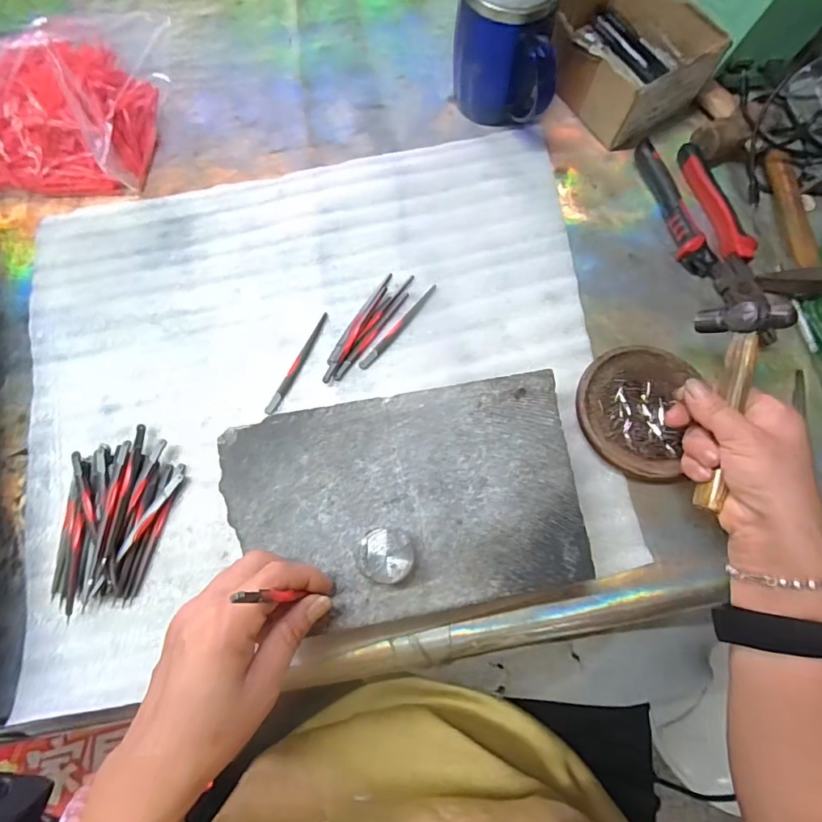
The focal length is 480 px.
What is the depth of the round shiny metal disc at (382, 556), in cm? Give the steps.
Edges: (357, 557), (415, 557)
True span ≈ 3.8 cm
Span in the image = 415 - 357 = 58 px
Distance from the camera = focal length · true span / span in the image = 480 · 3.8 / 58 = 31.4 cm
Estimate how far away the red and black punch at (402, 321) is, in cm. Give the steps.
Edges: (436, 290), (359, 368)
True span ≈ 9.8 cm
Span in the image = √((436 - 359)² + (368 - 290)²) = 110 px
Distance from the camera = focal length · true span / span in the image = 480 · 9.8 / 110 = 42.8 cm
